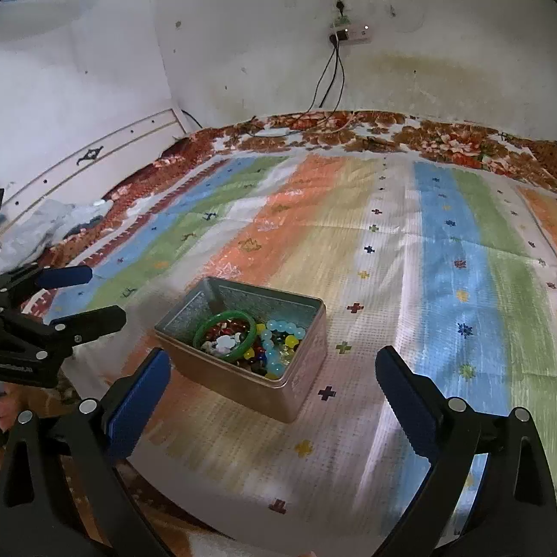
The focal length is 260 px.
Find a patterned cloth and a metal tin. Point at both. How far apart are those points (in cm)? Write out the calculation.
Patterned cloth: at (488, 277), depth ~ 29.0 cm
Metal tin: at (279, 399), depth ~ 18.1 cm
Difference in the image plane ~ 31.7 cm
Depth difference = 29.0 - 18.1 = 10.9 cm
Straight-line distance = sqrt(difference in the image plane**2 + depth difference**2) = sqrt(31.7**2 + 10.9**2) = 33.5 cm
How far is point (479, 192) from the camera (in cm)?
47.2
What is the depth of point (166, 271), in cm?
41.4
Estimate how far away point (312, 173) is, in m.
0.632
